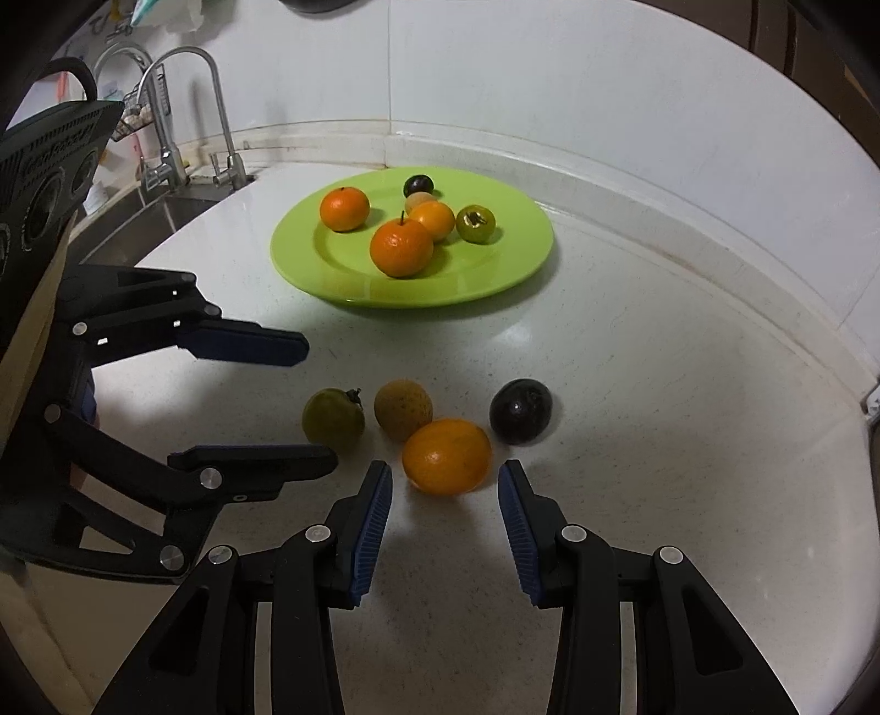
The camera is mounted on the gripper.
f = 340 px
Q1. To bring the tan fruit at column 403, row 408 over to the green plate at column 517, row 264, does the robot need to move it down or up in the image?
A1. up

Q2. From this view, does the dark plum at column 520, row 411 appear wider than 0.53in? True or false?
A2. true

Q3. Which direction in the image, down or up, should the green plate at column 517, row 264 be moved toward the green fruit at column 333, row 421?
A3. down

